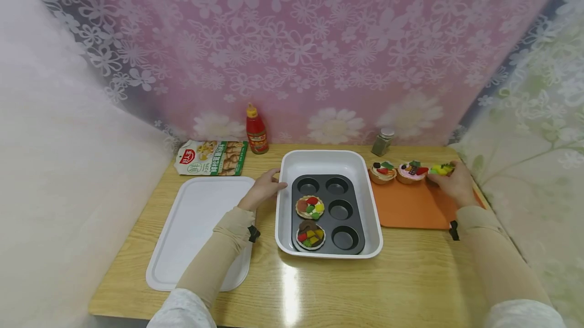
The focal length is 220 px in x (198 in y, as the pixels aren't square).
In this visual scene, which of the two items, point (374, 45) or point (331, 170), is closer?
point (374, 45)

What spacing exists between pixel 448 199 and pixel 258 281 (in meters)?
0.578

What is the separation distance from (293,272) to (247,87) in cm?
54.8

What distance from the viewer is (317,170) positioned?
2.236ft

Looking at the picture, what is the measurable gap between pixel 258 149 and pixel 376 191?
41.6 centimetres

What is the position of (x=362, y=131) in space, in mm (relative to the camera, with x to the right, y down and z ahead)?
(258, -122, 745)

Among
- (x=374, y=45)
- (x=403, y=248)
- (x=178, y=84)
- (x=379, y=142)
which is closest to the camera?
(x=374, y=45)

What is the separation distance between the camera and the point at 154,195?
68.7 cm

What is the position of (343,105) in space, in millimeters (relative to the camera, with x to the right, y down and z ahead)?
(172, -194, 656)

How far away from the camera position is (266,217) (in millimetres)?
625

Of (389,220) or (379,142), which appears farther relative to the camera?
(379,142)

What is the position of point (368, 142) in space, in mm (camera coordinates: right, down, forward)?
(294, -86, 789)

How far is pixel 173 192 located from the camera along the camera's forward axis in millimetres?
696

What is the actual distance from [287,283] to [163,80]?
670 mm

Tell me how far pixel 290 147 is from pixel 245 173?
20.8 centimetres

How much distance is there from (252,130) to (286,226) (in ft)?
1.144

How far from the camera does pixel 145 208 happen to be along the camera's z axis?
0.655 metres

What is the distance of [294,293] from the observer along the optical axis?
486 mm

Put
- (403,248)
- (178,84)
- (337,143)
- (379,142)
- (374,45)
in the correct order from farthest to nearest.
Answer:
(337,143) > (379,142) > (178,84) > (403,248) > (374,45)

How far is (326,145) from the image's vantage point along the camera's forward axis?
0.826m

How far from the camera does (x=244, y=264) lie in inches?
21.04

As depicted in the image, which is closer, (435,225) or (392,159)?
(435,225)

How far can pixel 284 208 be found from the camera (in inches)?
24.31
